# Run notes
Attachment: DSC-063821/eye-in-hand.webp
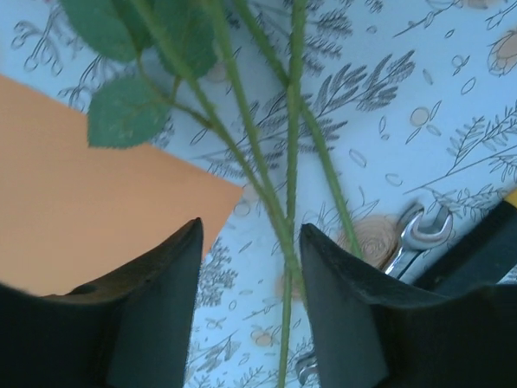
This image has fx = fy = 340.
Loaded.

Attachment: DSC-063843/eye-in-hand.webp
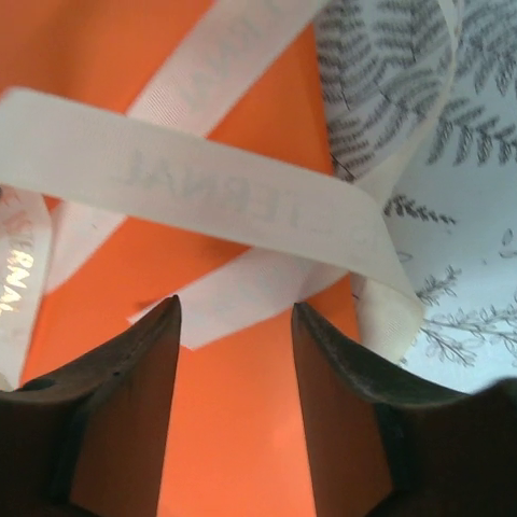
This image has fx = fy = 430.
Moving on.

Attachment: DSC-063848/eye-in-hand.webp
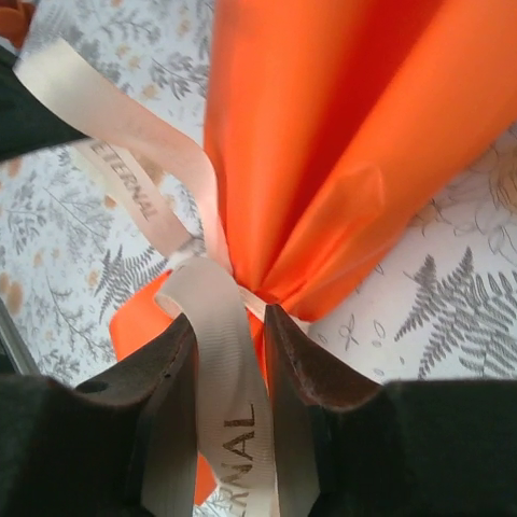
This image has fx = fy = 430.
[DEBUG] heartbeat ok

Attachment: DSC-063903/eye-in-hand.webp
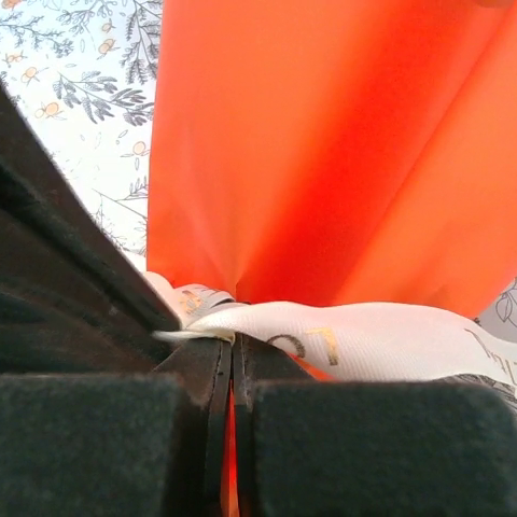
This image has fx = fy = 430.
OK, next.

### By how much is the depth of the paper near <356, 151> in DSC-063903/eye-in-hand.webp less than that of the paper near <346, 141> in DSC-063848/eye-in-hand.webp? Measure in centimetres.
4.4 centimeters

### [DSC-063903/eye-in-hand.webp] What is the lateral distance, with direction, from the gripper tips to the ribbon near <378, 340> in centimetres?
Right 3.4 centimeters

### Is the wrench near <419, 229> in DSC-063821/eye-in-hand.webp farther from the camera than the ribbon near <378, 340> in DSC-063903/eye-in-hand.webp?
Yes

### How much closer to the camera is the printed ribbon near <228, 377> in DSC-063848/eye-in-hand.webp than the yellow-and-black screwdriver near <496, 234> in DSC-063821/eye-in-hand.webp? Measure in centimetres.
5.7 centimeters

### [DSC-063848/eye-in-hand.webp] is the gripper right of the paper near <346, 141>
No

